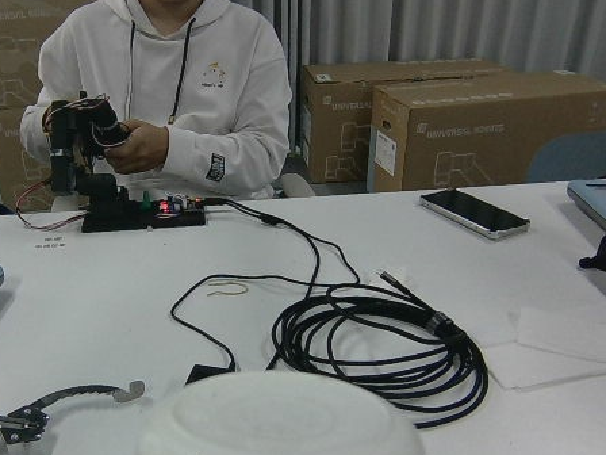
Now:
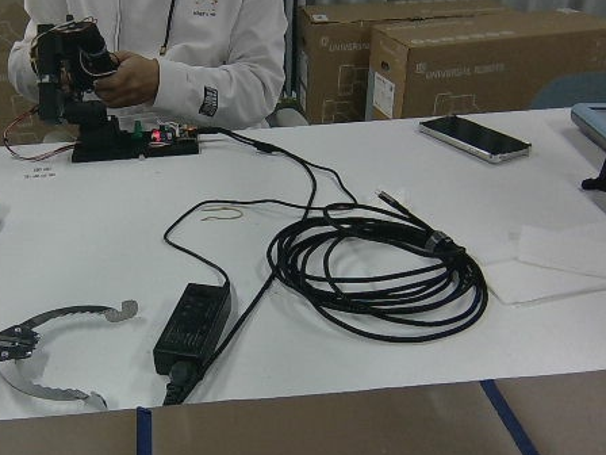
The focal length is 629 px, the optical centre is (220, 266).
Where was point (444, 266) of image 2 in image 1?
[445, 349]
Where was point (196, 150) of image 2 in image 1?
[203, 222]
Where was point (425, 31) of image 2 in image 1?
[426, 92]
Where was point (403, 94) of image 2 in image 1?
[405, 152]
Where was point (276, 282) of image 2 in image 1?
[281, 362]
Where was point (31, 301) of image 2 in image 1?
[41, 379]
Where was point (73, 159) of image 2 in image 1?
[83, 229]
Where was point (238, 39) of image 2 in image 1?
[245, 109]
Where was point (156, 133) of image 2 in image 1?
[164, 204]
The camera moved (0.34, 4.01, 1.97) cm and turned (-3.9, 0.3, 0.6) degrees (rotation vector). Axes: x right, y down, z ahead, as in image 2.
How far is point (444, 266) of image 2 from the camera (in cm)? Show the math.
Match in image 1: (445, 349)
Lens distortion: small
With the camera's turn undone = (445, 349) rotated by (3.9, -0.3, -0.6) degrees = (440, 303)
Parallax in y = 303 - 266 = 37 px
Pixels from centre = 303 - 266 = 37 px
Depth = (focal length * move down - pixels from centre * move ahead) / parallax = (629 * 4.01 - 37 * 1.97) / 37 = (2522.29 - 72.89) / 37 = 2449.4 / 37 = 66.2 cm
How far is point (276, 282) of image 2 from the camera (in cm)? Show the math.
Match in image 1: (281, 362)
Lens distortion: small
With the camera's turn undone = (281, 362) rotated by (3.9, -0.3, -0.6) degrees = (278, 318)
Parallax in y = 318 - 282 = 36 px
Pixels from centre = 318 - 266 = 52 px
Depth = (focal length * move down - pixels from centre * move ahead) / parallax = (629 * 4.01 - 52 * 1.97) / 36 = (2522.29 - 102.44) / 36 = 2419.85 / 36 = 67.2 cm
